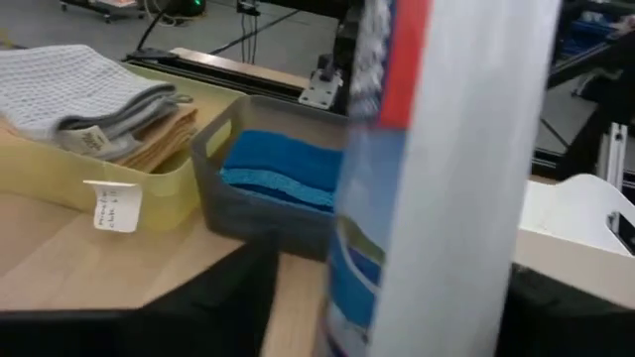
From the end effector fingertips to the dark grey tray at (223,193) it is 17 cm.
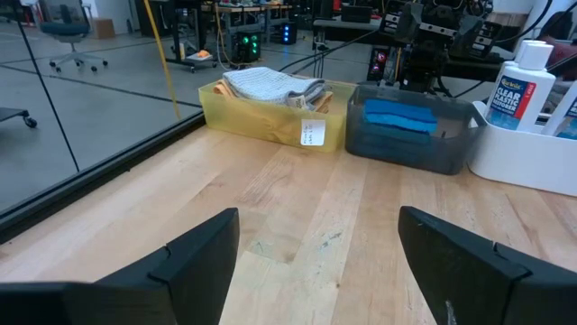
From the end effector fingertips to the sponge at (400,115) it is 37 cm.
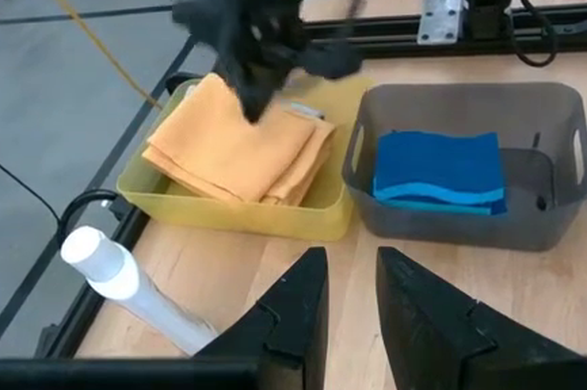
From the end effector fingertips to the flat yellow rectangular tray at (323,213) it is 28 cm.
